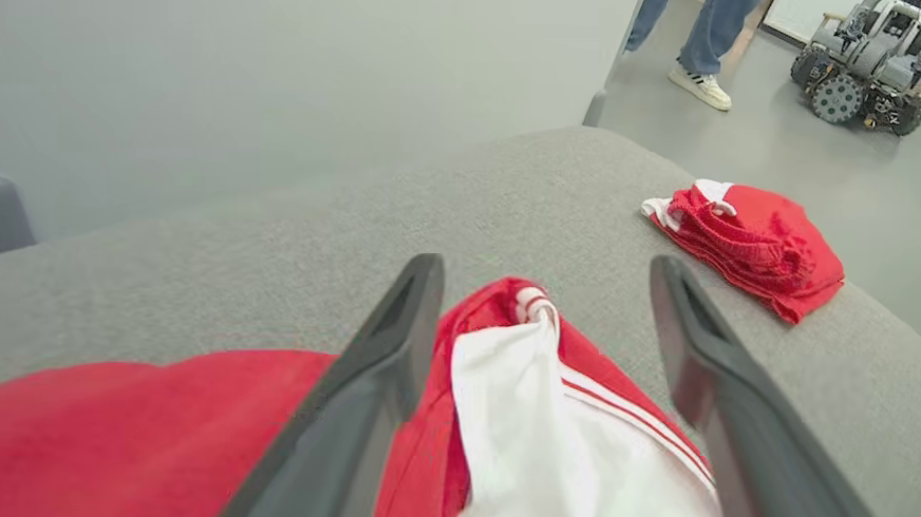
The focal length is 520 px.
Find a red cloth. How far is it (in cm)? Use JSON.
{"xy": [758, 244], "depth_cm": 40.7}
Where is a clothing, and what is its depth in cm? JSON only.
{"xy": [45, 490], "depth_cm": 15.5}
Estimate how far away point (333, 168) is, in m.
0.721
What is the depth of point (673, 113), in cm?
202.5
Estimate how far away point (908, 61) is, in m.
2.475
